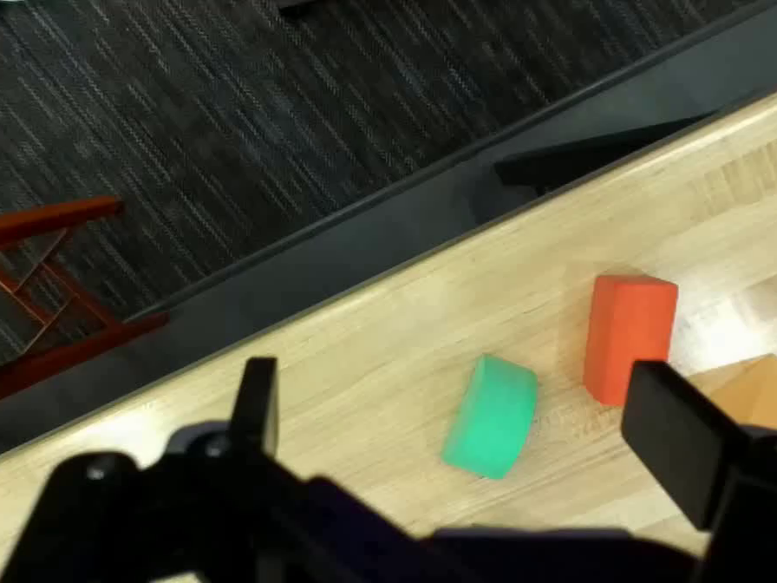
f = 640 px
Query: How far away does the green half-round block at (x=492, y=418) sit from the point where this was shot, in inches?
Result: 15.6 inches.
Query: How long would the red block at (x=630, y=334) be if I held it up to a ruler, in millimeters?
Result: 80 millimeters.
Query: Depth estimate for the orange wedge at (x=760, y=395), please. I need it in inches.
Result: 15.7 inches.
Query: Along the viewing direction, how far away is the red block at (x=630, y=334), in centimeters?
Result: 37.9 centimeters.
